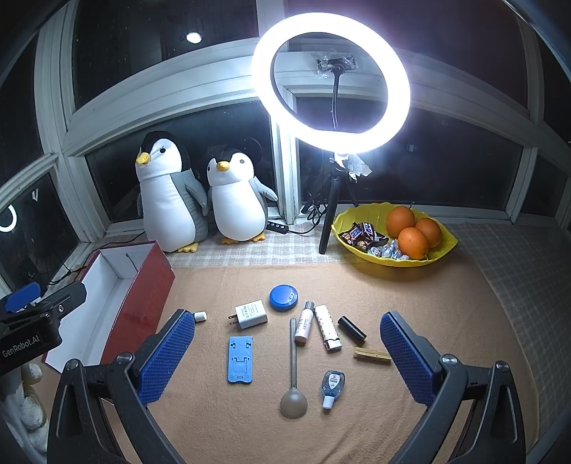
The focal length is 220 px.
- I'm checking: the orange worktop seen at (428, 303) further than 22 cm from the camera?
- Yes
